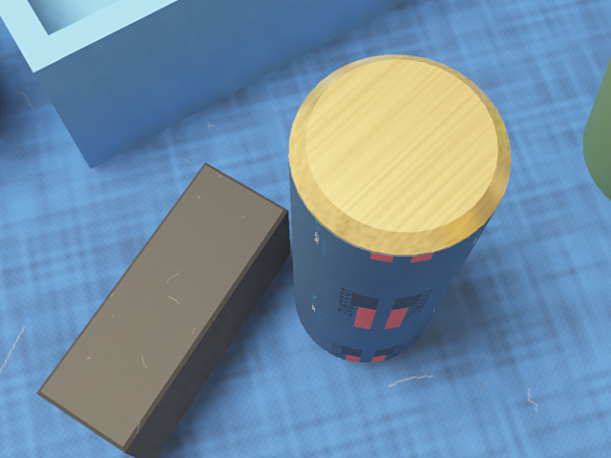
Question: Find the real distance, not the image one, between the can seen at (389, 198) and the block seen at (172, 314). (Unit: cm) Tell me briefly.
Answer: My estimate is 10.6 centimetres.

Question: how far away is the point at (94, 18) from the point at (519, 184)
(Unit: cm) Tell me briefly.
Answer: About 17.8 centimetres apart.

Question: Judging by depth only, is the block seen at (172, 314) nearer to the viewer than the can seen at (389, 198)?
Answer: No.

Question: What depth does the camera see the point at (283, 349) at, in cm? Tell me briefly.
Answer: Depth: 30.7 centimetres.

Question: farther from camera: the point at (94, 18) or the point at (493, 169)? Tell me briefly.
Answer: The point at (94, 18), I'd say.

